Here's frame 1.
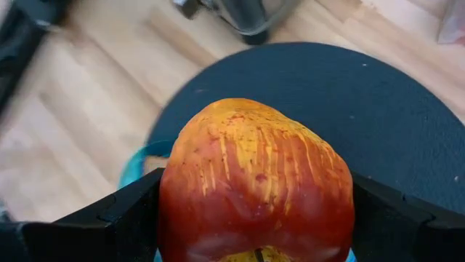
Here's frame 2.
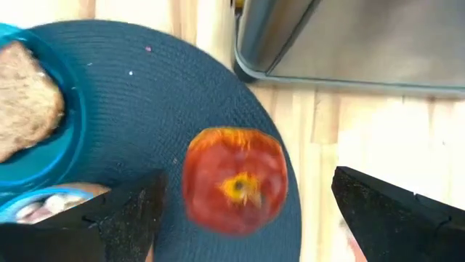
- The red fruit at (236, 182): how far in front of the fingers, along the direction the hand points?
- approx. 1.1 inches
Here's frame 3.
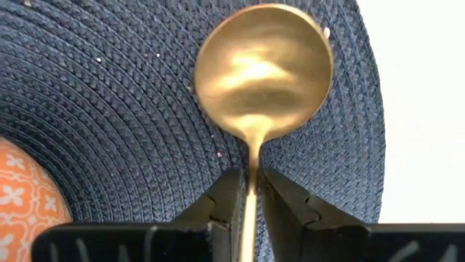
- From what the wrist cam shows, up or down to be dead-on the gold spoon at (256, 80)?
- up
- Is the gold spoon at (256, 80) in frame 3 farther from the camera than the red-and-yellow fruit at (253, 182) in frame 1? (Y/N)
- Y
